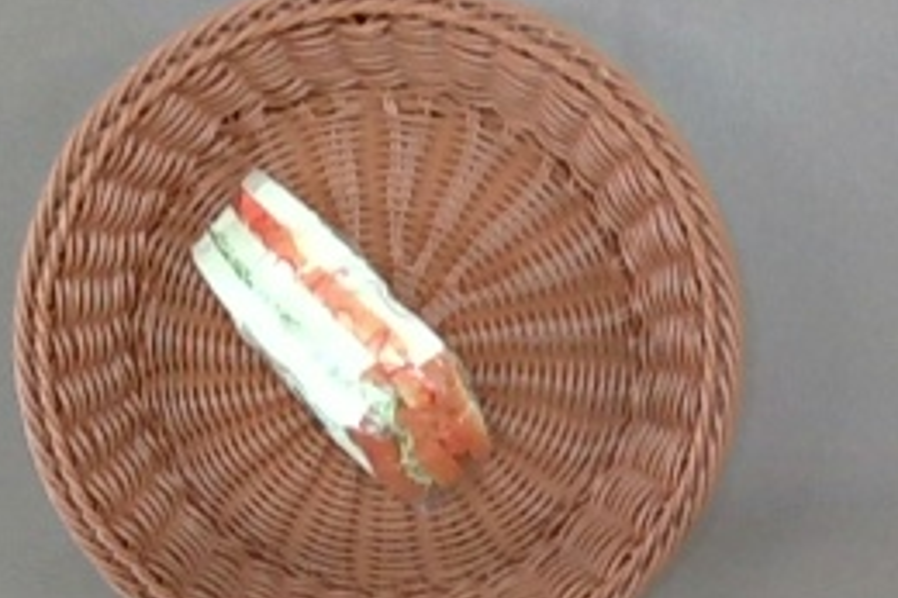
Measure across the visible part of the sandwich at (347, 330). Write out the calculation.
Actual size ≈ 5.0 cm
Edge pixels: (290, 385), (387, 292)
Size in pixels = sqrt((387 - 290)^2 + (385 - 292)^2) = 134 px
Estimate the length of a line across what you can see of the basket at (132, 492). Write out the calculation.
Actual size ≈ 29.2 cm
Edge pixels: (25, 428), (729, 252)
Size in pixels = sqrt((729 - 25)^2 + (428 - 252)^2) = 726 px
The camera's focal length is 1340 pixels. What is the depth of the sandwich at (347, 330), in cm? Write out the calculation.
Depth = focal length * actual size / size in pixels = 1340 * 5.0 / 134 = 50.0 cm
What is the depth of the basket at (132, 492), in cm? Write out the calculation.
Depth = focal length * actual size / size in pixels = 1340 * 29.2 / 726 = 53.9 cm
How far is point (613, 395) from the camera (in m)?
0.585
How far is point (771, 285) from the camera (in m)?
0.590
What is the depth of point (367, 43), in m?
0.533
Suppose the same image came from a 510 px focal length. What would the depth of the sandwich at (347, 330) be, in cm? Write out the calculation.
Depth = focal length * actual size / size in pixels = 510 * 5.0 / 134 = 19.0 cm
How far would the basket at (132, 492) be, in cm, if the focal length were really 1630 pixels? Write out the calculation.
Depth = focal length * actual size / size in pixels = 1630 * 29.2 / 726 = 65.6 cm
